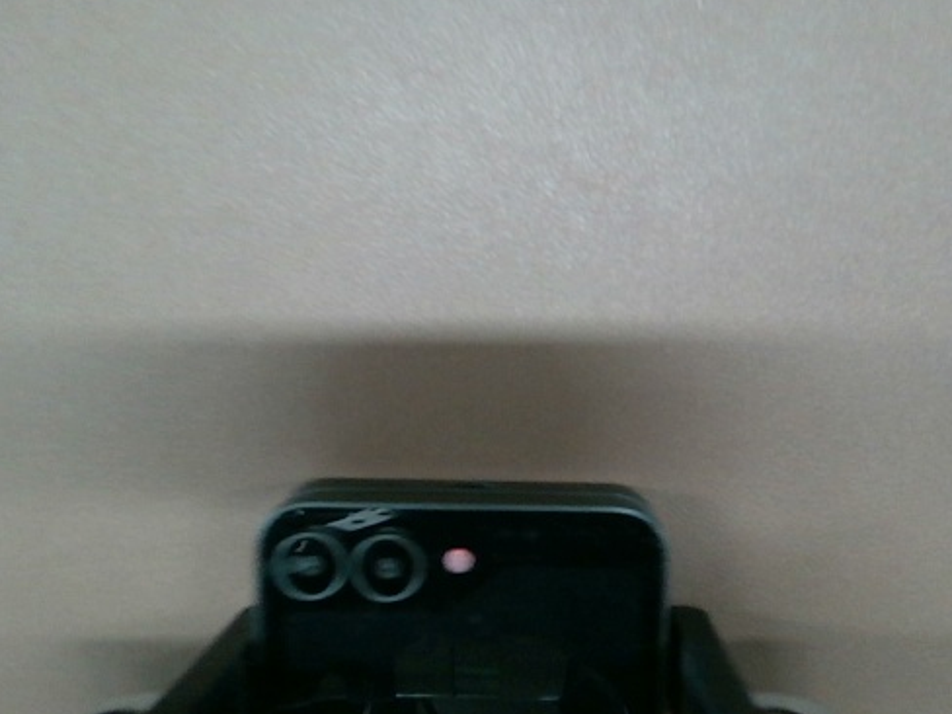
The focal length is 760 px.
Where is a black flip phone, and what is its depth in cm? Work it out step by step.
Location: (461, 638)
Edges: (256, 642), (664, 642)
Apparent span = 664 - 256 = 408 px
Actual span ~ 7.0 cm
Distance = focal length * actual span / apparent span = 760 * 7.0 / 408 = 13.0 cm
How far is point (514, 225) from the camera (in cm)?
13.7
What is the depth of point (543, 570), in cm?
12.8
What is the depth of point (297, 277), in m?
0.138
